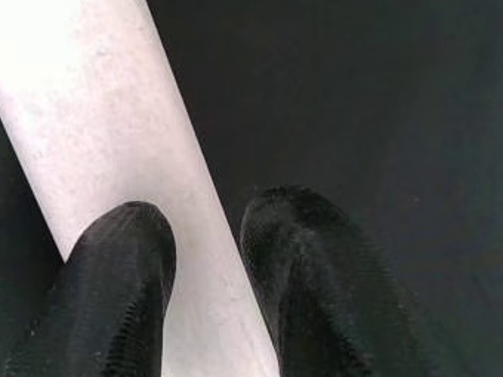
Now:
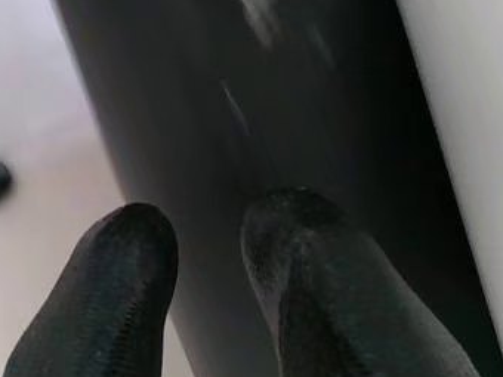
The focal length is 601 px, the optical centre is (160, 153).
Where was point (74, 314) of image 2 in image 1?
on the gripper
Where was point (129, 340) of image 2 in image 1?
on the gripper
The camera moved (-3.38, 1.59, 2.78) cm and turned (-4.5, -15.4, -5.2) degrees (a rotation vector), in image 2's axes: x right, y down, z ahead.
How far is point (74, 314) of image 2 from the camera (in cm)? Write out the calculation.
Match in image 1: it moves with the camera, so can't triangulate
Estimated depth: about 6.7 cm
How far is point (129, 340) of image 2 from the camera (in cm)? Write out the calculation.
Match in image 1: it moves with the camera, so can't triangulate
Estimated depth: about 6.5 cm
